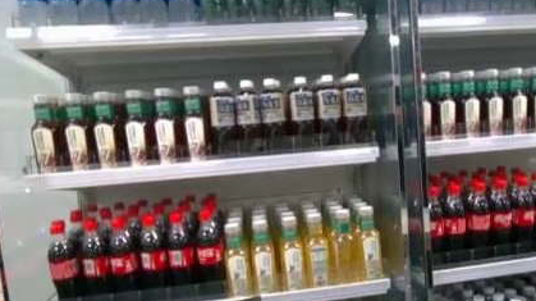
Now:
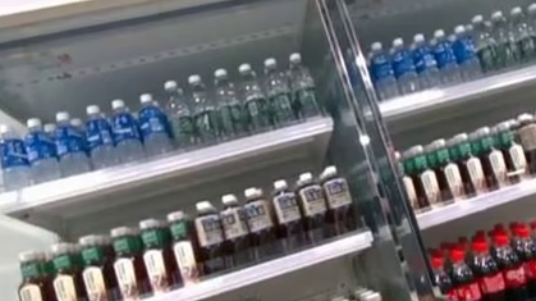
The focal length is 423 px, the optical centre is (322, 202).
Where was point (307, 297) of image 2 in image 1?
[303, 193]
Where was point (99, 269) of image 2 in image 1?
[110, 127]
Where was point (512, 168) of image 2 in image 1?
[532, 116]
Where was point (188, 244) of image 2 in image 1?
[200, 121]
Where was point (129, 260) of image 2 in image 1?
[140, 125]
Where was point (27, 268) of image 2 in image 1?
[40, 110]
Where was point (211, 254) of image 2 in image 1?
[221, 136]
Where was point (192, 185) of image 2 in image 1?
[212, 59]
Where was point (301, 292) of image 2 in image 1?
[298, 188]
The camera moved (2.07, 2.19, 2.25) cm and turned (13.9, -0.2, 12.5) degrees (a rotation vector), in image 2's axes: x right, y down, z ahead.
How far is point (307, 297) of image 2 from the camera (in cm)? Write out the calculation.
Same point in image 1: (303, 193)
Lens distortion: small
With the camera's turn undone = (303, 193) rotated by (-13.9, 0.2, -12.5) degrees = (314, 301)
Shift in x = 314 - 307 = 7 px, too small to triangulate
Depth by eye ≈ 135.3 cm
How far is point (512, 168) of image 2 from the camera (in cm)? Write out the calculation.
Same point in image 1: (532, 116)
Lens distortion: small
With the camera's turn undone = (532, 116) rotated by (-13.9, 0.2, -12.5) degrees = (515, 177)
Shift in y = 177 - 168 = 9 px, too small to triangulate
Depth by eye ≈ 125.6 cm
